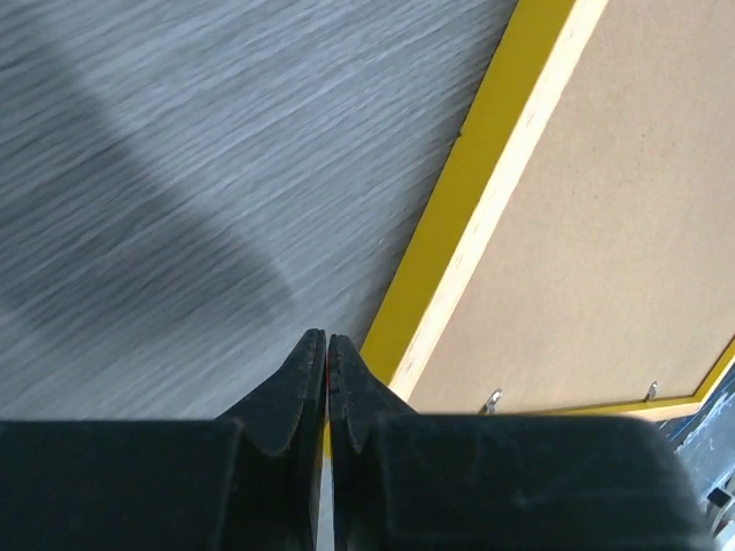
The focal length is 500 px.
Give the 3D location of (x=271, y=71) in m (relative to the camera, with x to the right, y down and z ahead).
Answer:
(-0.024, -0.051, 0.122)

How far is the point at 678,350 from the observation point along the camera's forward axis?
16.11 inches

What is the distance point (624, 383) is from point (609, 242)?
159mm

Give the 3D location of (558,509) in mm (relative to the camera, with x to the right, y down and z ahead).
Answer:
(12, 14, 31)

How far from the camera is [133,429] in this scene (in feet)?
0.104

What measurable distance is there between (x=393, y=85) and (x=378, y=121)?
0.035 ft

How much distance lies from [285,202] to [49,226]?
60mm

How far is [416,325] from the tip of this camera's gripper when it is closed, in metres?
0.040

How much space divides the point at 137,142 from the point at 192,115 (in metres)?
0.014

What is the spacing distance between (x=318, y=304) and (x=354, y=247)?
0.023 m

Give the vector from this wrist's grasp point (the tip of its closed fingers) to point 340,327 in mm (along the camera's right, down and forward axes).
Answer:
(3, 0, 29)

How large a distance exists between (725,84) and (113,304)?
0.960 ft

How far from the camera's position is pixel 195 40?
0.108m

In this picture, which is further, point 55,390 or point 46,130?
point 55,390

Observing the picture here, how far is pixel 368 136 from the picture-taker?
0.483 feet

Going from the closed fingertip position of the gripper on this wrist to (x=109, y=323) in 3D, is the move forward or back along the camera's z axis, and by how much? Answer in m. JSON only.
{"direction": "back", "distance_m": 0.023}

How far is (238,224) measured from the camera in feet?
0.445

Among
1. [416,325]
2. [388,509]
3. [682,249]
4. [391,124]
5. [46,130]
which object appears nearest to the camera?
[388,509]

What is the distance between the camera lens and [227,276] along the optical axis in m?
0.141

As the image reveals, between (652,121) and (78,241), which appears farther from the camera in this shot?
(652,121)

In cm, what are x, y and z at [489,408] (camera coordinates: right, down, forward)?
(6.4, 7.0, 26.4)

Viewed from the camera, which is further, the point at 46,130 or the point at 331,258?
the point at 331,258

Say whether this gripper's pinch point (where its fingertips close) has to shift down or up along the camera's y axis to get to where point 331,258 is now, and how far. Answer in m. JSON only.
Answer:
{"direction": "up", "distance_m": 0.024}

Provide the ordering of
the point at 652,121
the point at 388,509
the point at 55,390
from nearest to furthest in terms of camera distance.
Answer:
the point at 388,509 < the point at 55,390 < the point at 652,121

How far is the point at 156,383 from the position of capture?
143 mm

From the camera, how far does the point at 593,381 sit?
335mm

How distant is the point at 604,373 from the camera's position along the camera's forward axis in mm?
341
